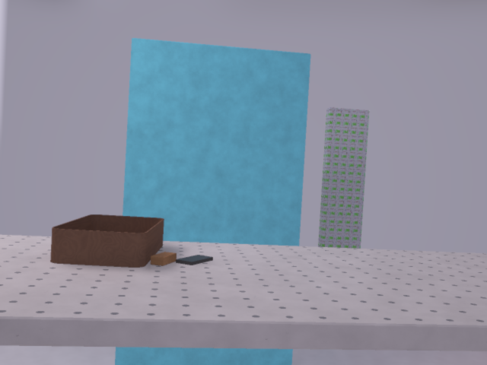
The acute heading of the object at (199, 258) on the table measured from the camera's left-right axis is 61°.
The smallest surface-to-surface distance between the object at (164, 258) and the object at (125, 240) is 0.006 m.
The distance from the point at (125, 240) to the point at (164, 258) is 0.072 m.
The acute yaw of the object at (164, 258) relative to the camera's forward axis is 17°.
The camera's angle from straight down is 88°.
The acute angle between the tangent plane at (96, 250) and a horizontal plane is 90°.
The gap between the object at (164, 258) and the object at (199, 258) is 0.005 m.
